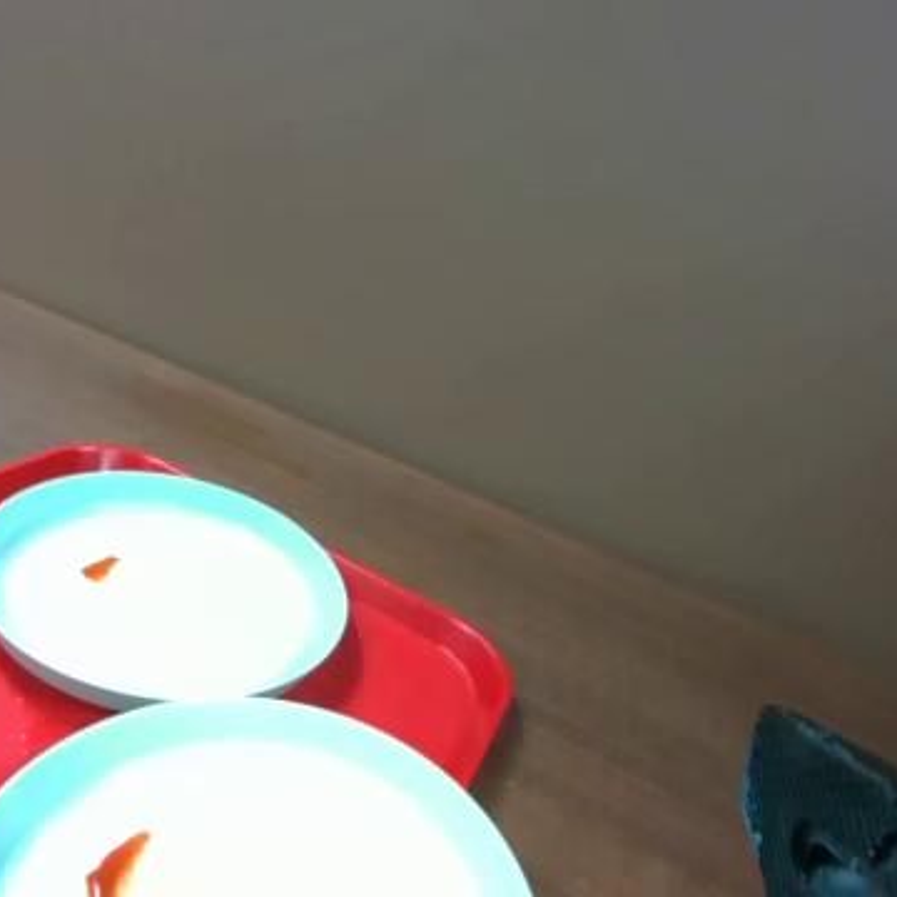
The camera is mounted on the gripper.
**Question:** What is the full left/right, up/down, forward/back move of the jaws toward the smeared plate at pixel (290, 806)?
**Answer:** left 2.7 cm; down 18.8 cm; forward 15.7 cm

